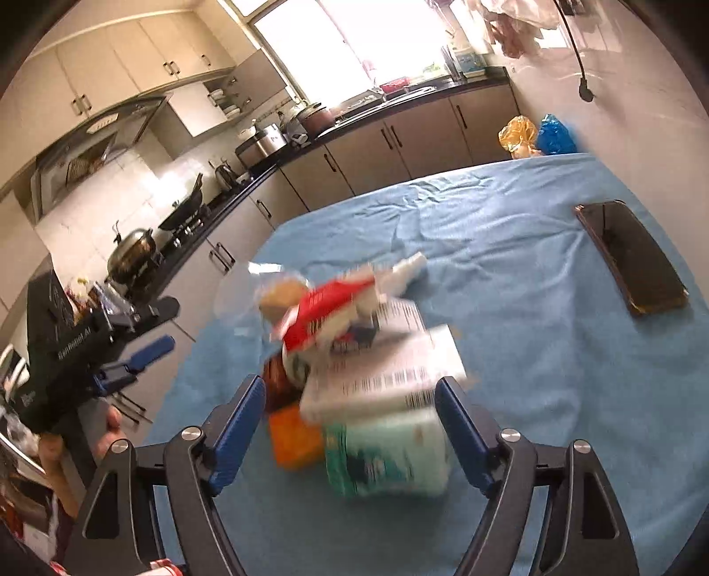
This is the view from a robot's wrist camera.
Point to the red-white wrapper, then give the depth in m.
Answer:
(328, 310), 0.184 metres
Please report the distance between the lens and the green-white pack at pixel (390, 452). (in m)
Answer:
0.141 metres
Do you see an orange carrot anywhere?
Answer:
no
What depth does the camera see the spot at pixel (441, 179) at, in m?
Answer:
0.419 metres
Which lies at the greater depth: the spot at pixel (510, 190) or the white barcoded box at pixel (386, 367)?
Answer:
the spot at pixel (510, 190)
For this photo, is the spot at pixel (445, 284) or the spot at pixel (409, 342) closer to the camera?
Answer:
the spot at pixel (409, 342)
